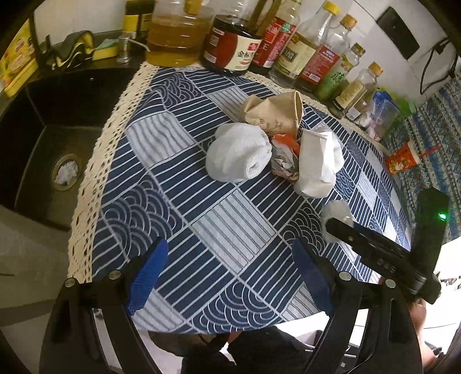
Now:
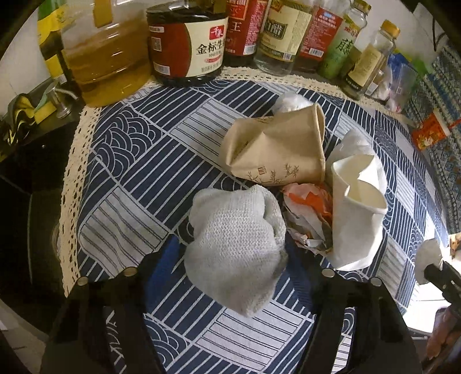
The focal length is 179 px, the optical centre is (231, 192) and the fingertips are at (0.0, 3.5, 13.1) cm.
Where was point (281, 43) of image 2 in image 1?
[290, 64]
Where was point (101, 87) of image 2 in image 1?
[163, 53]
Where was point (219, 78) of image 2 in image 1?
[243, 76]
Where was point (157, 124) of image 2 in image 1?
[199, 88]
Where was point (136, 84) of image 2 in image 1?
[187, 61]
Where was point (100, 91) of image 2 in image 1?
[161, 55]
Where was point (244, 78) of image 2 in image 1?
[259, 82]
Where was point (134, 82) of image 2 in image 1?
[185, 59]
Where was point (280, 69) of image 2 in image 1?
[285, 83]
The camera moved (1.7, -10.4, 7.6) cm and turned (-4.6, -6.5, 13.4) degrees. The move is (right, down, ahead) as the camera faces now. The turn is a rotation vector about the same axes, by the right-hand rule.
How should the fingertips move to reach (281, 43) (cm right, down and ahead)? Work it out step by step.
Same point in image 1: (290, 64)
Lens distortion: too large to triangulate
Depth: about 17.3 cm
Right of the camera: about 6.9 cm
Down from the camera: about -20.5 cm
From the fingertips = (right, down, depth) - fingertips = (6.9, -20.5, 17.3) - (0.0, 3.5, 13.1) = (6.9, -24.0, 4.2) cm
Between the fingers? no
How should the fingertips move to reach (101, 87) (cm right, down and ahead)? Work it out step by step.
Same point in image 1: (163, 53)
Lens distortion: too large to triangulate
Depth: about 15.5 cm
Right of the camera: about -16.9 cm
Down from the camera: about -13.6 cm
From the fingertips = (right, down, depth) - fingertips = (-16.9, -13.6, 15.5) - (0.0, 3.5, 13.1) = (-16.9, -17.1, 2.4) cm
Between the fingers? no
